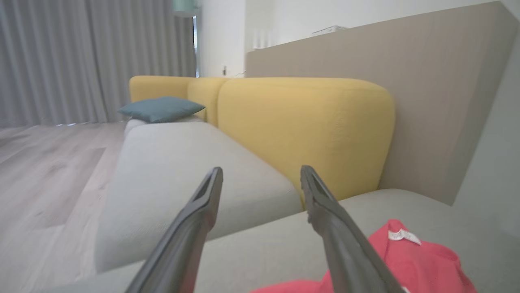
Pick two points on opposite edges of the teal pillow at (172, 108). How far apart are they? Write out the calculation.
True span ≈ 52.4 cm
Edge pixels: (127, 115), (198, 104)
Span in pixels = √((198 - 127)² + (115 - 104)²) = 72 px
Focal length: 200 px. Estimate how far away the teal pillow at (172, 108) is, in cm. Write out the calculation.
Distance = focal length × true span / span in pixels = 200 × 52.4 / 72 = 145.6 cm
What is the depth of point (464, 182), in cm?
73.5
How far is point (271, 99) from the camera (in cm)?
83.0
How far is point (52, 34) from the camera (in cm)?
232.7
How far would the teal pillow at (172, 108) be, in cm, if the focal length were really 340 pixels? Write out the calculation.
Distance = focal length × true span / span in pixels = 340 × 52.4 / 72 = 247.4 cm
